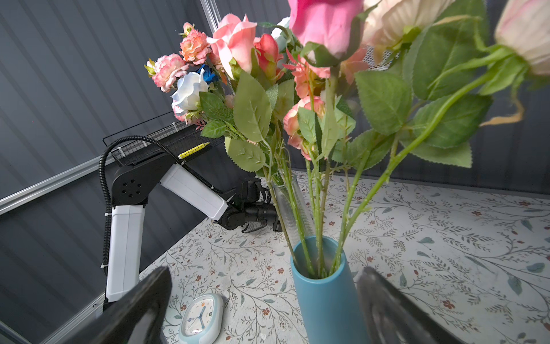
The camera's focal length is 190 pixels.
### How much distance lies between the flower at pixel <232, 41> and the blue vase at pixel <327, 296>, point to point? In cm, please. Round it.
28 cm

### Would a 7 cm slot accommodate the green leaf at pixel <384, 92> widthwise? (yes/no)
yes

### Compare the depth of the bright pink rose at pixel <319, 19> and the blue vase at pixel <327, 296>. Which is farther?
the blue vase

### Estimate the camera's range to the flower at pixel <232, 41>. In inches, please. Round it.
8 in

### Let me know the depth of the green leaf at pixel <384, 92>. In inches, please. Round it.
5 in

